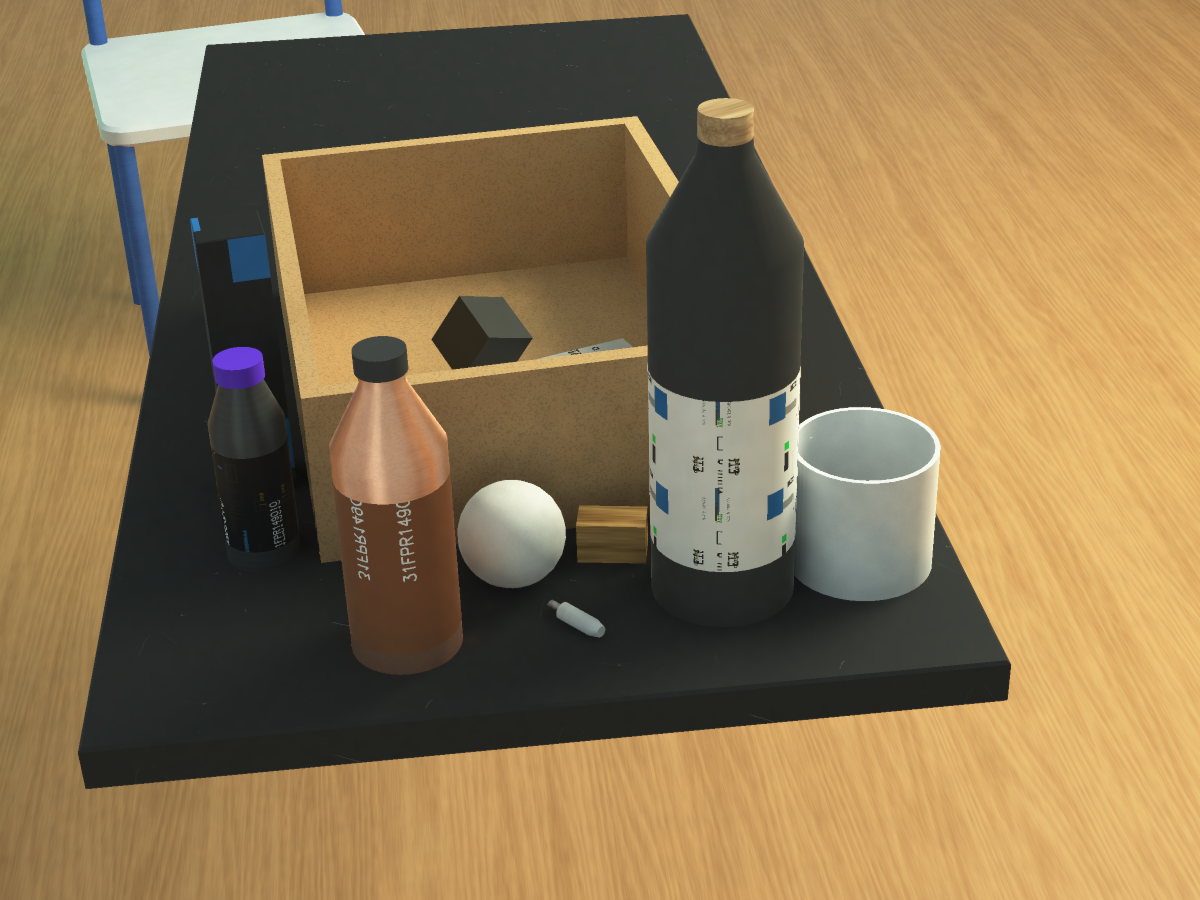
<question>I'm wondering how far the plug at pixel (x=577, y=618) is from the bottle at pixel (x=252, y=465). Measure in metres.</question>
<answer>~0.22 m</answer>
<question>Checking: how far is the plug at pixel (x=577, y=618) from my camera right now (metres)?</question>
<answer>~1.14 m</answer>
<question>Can you tell me whether the bottle at pixel (x=252, y=465) or the spot at (x=535, y=316) is closer to the camera?</question>
<answer>the bottle at pixel (x=252, y=465)</answer>
<question>Which lies at a shorter distance from the camera: the spot at (x=799, y=734) or the block at pixel (x=481, y=333)?</question>
<answer>the block at pixel (x=481, y=333)</answer>
<question>How long would a straight line from the block at pixel (x=481, y=333) to the spot at (x=799, y=734) be (metres)?</question>
<answer>~1.07 m</answer>
<question>Give the depth of the spot at (x=435, y=511) relative to the camera. Measure in metres.</question>
<answer>~1.07 m</answer>
<question>how far is it the spot at (x=435, y=511) to the spot at (x=351, y=848)
Measure in metres.</question>
<answer>~1.12 m</answer>
